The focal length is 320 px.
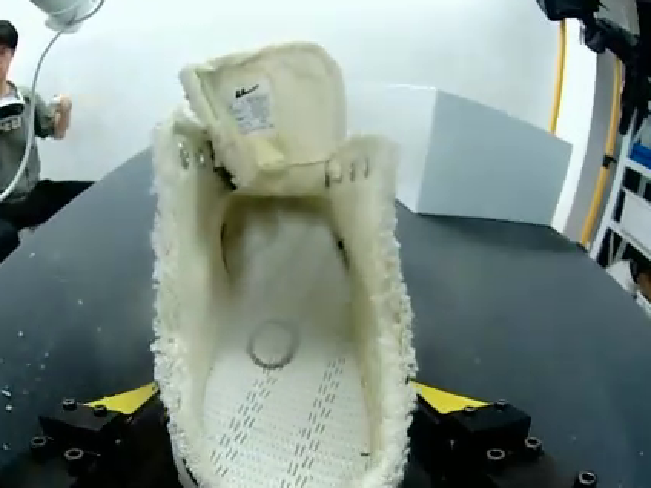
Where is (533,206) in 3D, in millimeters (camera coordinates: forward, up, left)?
(413, 63, -313)

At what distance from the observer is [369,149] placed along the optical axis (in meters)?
0.13

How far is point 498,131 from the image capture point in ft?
1.10

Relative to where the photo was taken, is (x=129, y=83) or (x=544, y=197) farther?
(x=129, y=83)

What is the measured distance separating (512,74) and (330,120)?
203.6 centimetres

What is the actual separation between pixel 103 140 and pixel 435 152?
5.276 feet

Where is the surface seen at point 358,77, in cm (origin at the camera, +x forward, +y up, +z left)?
(142.5, 80.8, -17.6)

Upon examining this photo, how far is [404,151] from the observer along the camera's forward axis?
36.9cm

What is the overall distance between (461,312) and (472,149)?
8.84 inches

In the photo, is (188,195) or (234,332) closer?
(188,195)

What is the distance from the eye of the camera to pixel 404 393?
0.252 feet

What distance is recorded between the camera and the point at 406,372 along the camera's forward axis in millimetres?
82

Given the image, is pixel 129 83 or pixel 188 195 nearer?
pixel 188 195

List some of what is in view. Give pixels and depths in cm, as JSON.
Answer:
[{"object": "shoe", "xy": [280, 355], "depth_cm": 13.2}]

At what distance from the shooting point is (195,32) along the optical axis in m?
1.16

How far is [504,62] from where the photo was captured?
1493mm

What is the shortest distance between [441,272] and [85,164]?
1.76 meters

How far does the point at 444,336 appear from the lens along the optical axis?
0.573 feet
